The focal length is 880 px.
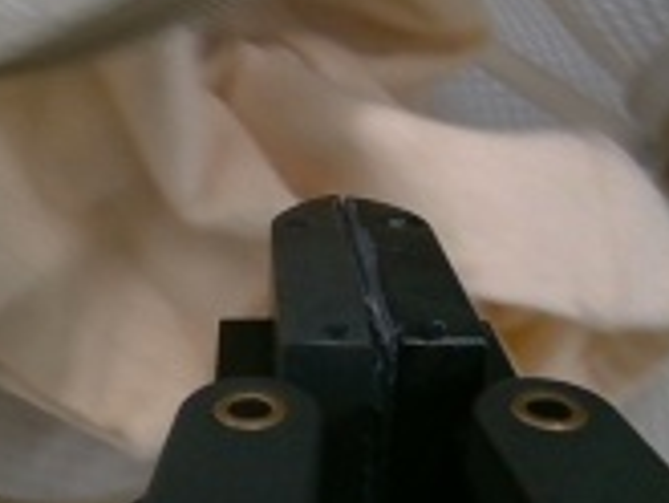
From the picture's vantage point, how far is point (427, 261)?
9.8 centimetres

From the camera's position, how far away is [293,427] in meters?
0.071

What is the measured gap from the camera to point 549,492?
0.064 metres

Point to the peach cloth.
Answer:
(172,229)

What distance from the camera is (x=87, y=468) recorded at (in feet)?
0.562

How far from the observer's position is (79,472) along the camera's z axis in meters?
0.171

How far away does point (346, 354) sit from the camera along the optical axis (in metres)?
0.081

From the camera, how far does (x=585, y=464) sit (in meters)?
0.067
